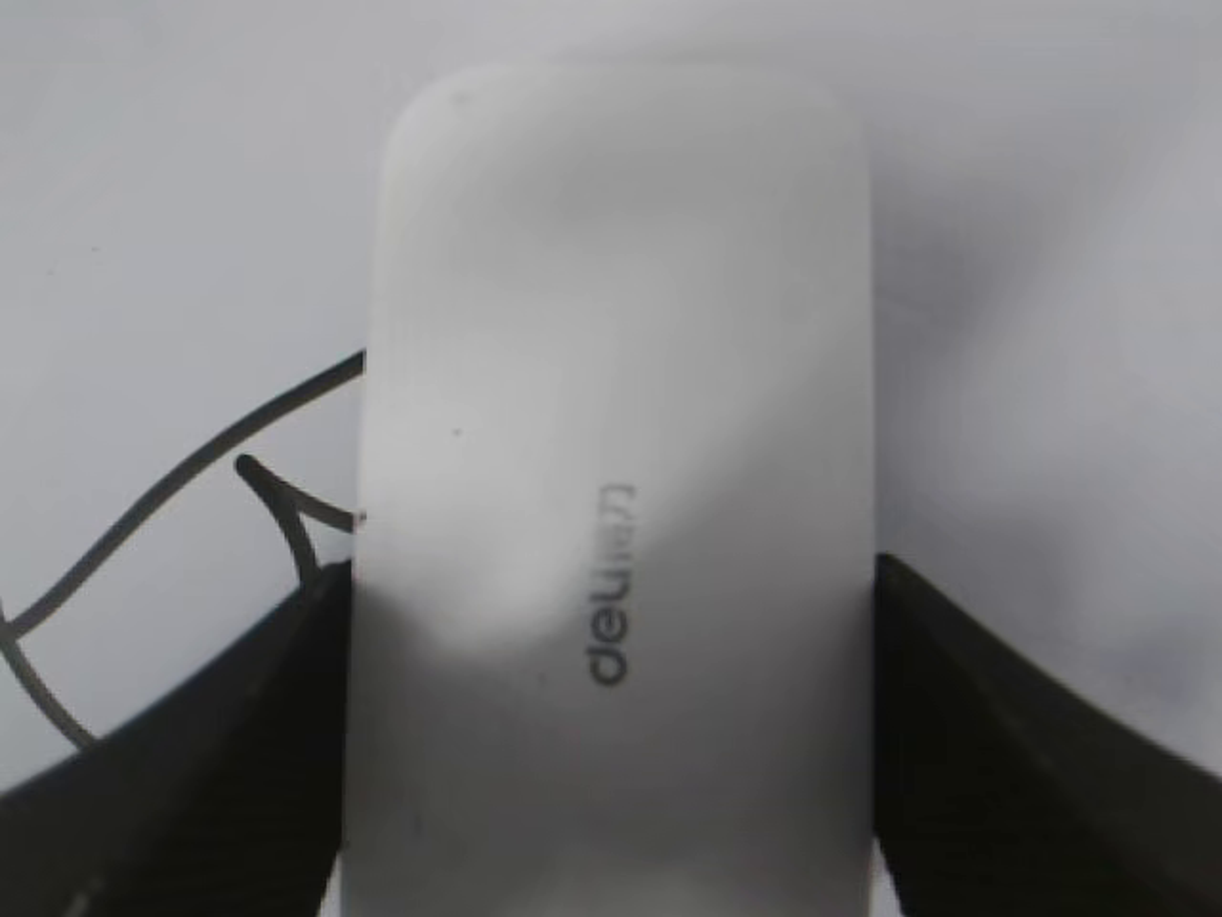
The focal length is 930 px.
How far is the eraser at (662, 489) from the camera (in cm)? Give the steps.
True size ≈ 5.8 cm
Edge pixels: (360, 487), (874, 491)
Apparent size = √((874 - 360)² + (491 - 487)²) = 514 px
Depth = focal length · true size / apparent size = 930 · 5.8 / 514 = 10.5 cm
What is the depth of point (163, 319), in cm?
15.9
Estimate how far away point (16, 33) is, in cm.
16.3
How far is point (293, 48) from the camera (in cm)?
16.5
